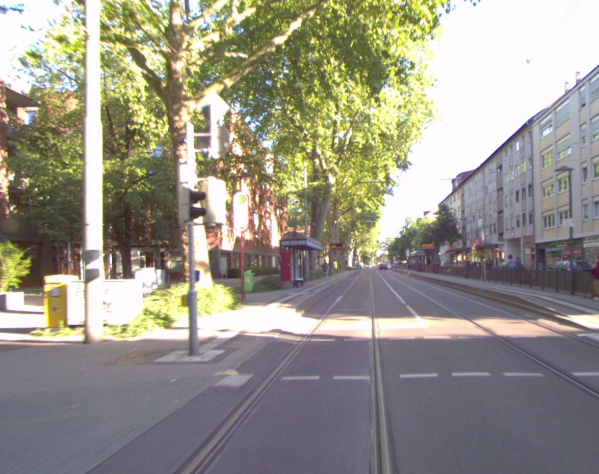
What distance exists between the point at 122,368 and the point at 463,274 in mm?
30523

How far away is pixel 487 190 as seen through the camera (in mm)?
59952

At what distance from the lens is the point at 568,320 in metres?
10.0

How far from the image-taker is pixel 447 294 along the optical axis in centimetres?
2041

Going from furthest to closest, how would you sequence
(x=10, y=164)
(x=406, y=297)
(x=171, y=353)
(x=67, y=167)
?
(x=67, y=167)
(x=10, y=164)
(x=406, y=297)
(x=171, y=353)

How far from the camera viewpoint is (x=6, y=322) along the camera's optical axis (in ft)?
49.1

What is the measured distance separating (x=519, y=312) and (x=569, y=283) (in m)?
3.81

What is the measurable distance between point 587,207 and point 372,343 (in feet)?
97.4

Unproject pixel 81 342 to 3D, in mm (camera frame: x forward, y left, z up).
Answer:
(10677, 4692, -2394)

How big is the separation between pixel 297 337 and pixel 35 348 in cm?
542

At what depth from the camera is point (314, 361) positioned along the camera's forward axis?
25.0 ft

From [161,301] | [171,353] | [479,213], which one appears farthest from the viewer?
[479,213]

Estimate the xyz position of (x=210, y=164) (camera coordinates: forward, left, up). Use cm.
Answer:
(801, 140, 120)

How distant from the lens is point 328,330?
36.5ft

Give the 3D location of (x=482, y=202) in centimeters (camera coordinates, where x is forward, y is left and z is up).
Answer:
(6248, -2724, 509)

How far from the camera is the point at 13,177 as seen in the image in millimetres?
30893

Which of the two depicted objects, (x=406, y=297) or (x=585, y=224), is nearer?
(x=406, y=297)

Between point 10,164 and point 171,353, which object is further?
point 10,164

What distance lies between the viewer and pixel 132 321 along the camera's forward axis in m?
10.9

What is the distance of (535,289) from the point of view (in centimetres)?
1875

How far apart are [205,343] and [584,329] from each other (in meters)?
8.25

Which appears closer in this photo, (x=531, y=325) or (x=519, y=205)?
(x=531, y=325)

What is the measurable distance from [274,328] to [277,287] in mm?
13086
